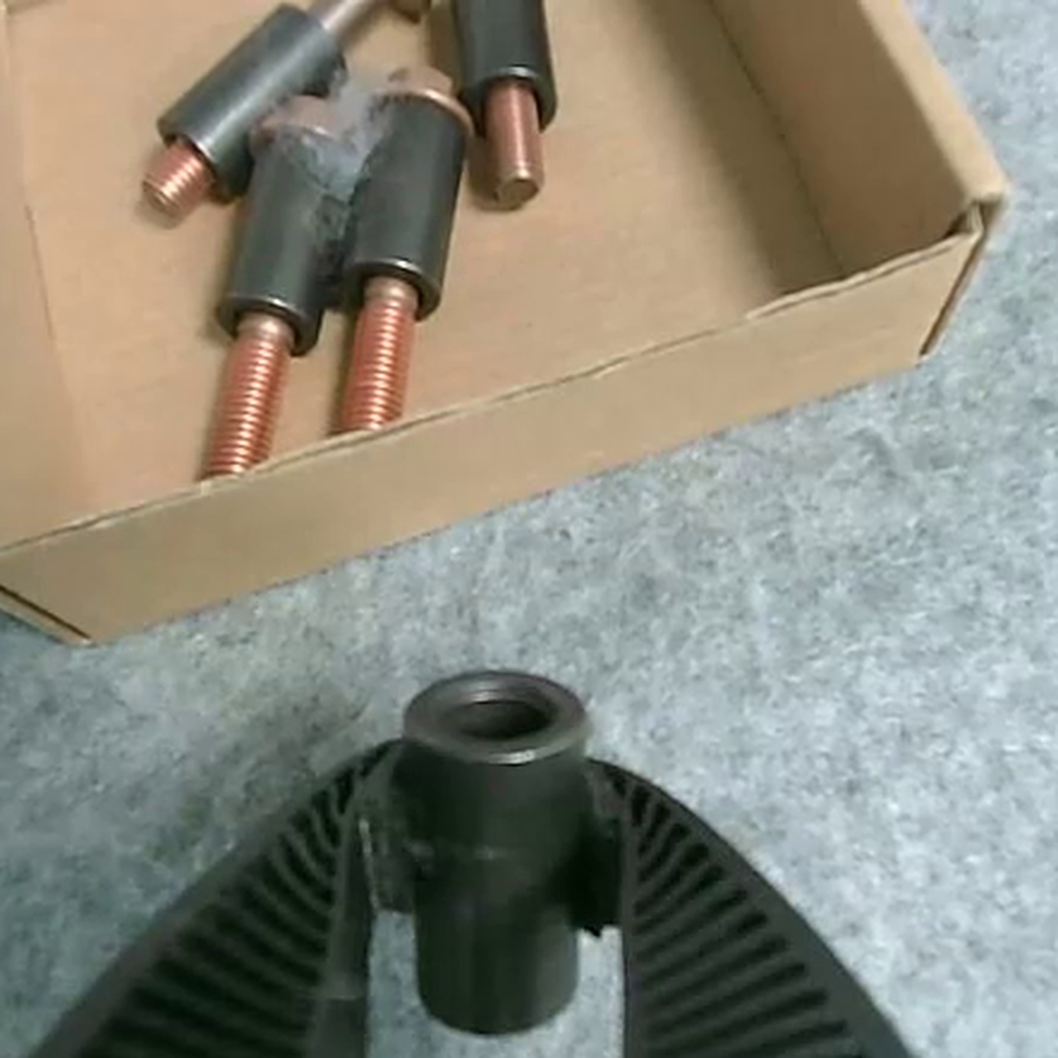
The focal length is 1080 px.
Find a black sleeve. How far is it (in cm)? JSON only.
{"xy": [494, 886], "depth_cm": 11.2}
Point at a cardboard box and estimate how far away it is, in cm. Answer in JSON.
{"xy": [477, 491], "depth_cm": 17.0}
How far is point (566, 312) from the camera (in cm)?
19.0
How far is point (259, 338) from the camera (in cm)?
17.9
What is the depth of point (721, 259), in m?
0.190
